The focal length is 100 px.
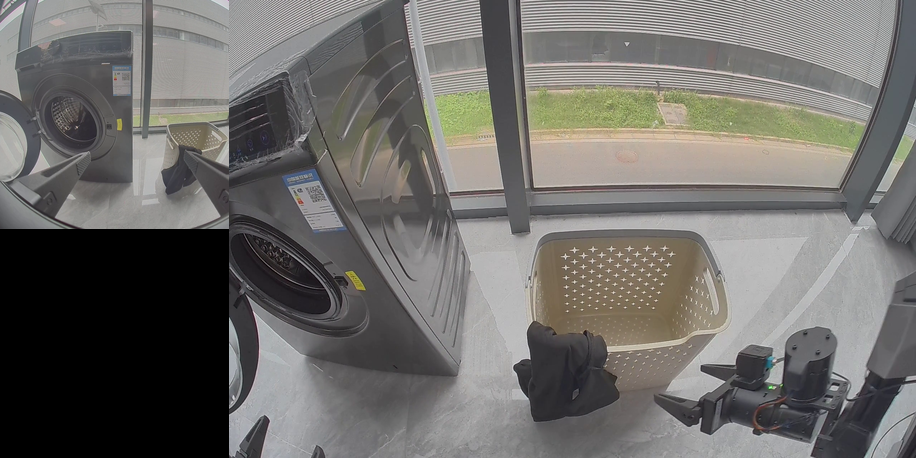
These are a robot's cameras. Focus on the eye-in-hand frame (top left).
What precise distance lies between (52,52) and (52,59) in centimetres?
2.7

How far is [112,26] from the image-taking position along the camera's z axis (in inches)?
29.08

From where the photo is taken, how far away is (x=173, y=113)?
1.030 metres

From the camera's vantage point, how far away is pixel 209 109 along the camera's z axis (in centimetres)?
94.4

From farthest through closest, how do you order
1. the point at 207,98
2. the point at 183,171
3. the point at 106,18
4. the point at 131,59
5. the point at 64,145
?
the point at 207,98
the point at 106,18
the point at 64,145
the point at 183,171
the point at 131,59

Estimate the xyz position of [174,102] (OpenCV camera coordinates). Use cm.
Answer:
(67.3, -13.1, 96.9)

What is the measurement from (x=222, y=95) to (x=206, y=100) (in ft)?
1.050

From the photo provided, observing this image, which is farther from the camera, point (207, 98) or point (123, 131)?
point (207, 98)

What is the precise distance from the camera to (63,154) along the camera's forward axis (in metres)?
0.551

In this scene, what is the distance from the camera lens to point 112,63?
1.038 feet

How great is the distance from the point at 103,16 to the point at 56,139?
110.4 cm

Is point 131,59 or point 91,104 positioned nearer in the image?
point 131,59

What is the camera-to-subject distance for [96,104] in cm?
39.6

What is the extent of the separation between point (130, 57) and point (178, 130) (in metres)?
0.599

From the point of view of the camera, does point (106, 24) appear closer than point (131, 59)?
No

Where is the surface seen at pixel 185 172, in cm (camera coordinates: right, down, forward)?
(34.8, 32.0, 39.4)

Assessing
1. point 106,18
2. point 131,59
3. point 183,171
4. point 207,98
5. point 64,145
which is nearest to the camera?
point 131,59

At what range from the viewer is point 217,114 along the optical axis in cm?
95.4

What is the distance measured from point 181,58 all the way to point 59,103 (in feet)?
3.739

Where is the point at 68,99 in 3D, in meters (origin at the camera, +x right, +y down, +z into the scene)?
(-0.270, -0.081, 0.565)

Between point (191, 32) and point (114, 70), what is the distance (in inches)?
42.60

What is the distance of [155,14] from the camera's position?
0.605 meters

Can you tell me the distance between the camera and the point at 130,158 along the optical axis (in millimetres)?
494
